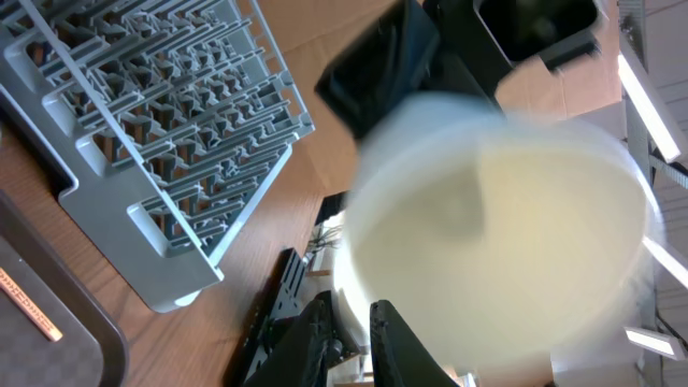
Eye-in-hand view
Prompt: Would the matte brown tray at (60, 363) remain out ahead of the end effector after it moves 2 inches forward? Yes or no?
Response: yes

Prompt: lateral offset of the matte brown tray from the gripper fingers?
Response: 9.4 inches to the left

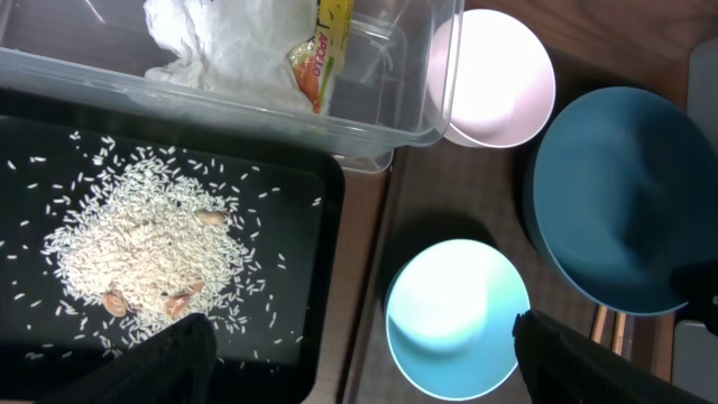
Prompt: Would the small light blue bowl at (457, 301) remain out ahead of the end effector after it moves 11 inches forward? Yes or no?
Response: no

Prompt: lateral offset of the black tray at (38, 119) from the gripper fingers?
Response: 9.4 inches to the left

